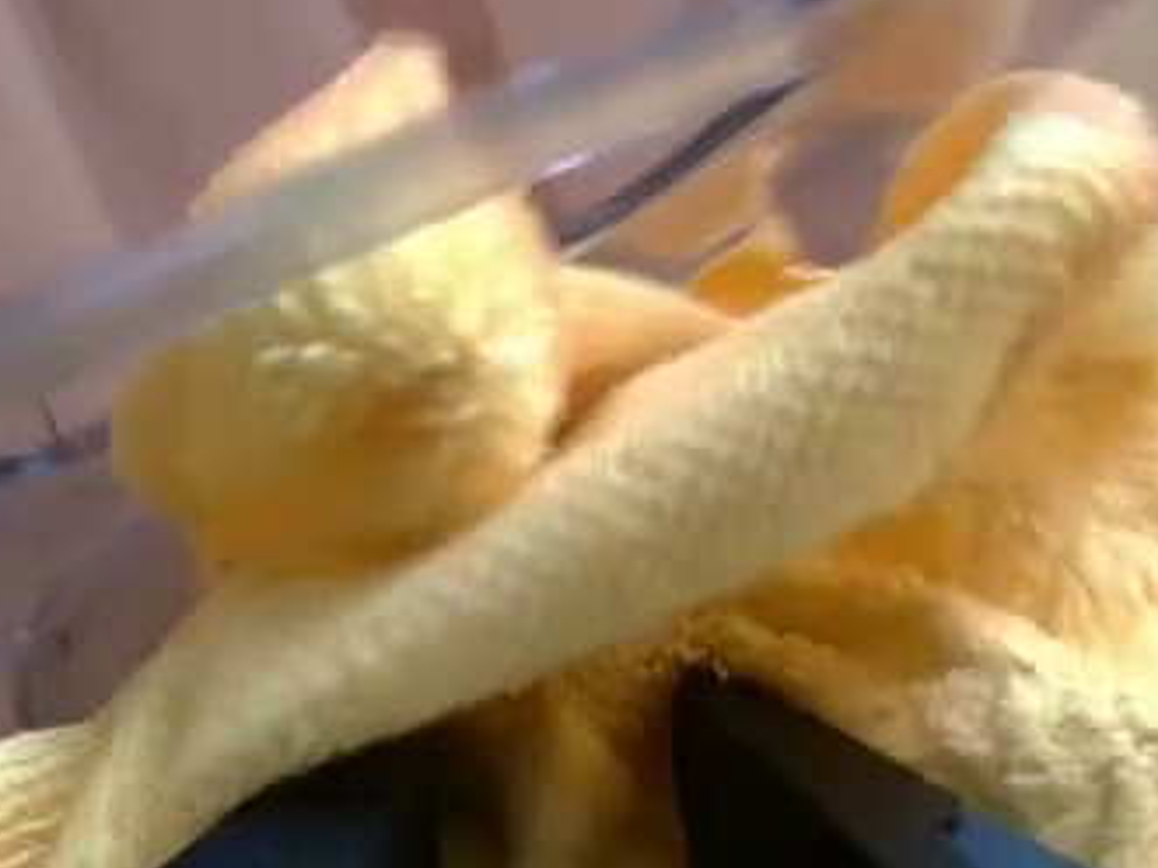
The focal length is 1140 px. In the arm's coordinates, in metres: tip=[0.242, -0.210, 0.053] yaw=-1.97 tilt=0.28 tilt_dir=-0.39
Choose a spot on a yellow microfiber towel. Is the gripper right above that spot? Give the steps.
Yellow microfiber towel: pixel (1002, 586)
Spot straight below the gripper: (576, 714)
Offset right in the image: about 0.034 m
Offset up in the image: about 0.014 m
Image right, in the arm's axes = (cos(yaw), sin(yaw)) = (cos(-1.97), sin(-1.97)) = (-0.389, -0.921)
Image up, in the arm's axes = (-sin(yaw), cos(yaw)) = (0.921, -0.389)
Move = offset right * image right + offset up * image up = 0.034 * (-0.389, -0.921) + 0.014 * (0.921, -0.389) = (0.000, -0.037) m
Goal = tip + move = (0.242, -0.210) + (0.000, -0.037) = (0.242, -0.247) m
Length of the move = sqrt(0.000^2 + (-0.037)^2) = 0.037 m
Lined up (within 0.02 m)? 0.037 >= 0.02, so no
